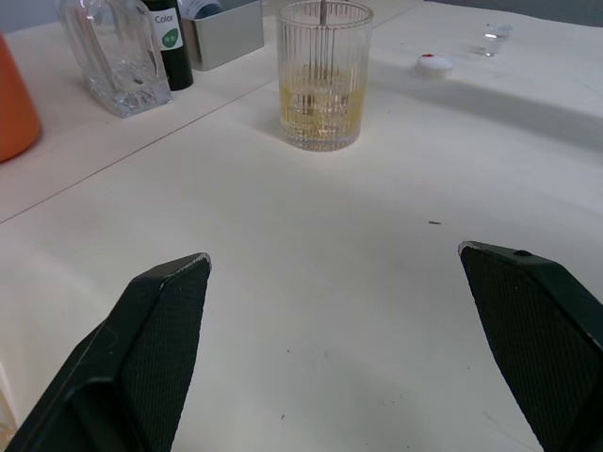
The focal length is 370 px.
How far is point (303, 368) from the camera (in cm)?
17.1
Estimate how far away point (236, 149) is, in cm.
31.1
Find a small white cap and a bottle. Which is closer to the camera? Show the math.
Small white cap: pixel (431, 66), depth ≈ 40.1 cm
Bottle: pixel (171, 25), depth ≈ 34.2 cm
Depths: 34.2 < 40.1
Answer: bottle
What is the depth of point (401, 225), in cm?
23.9
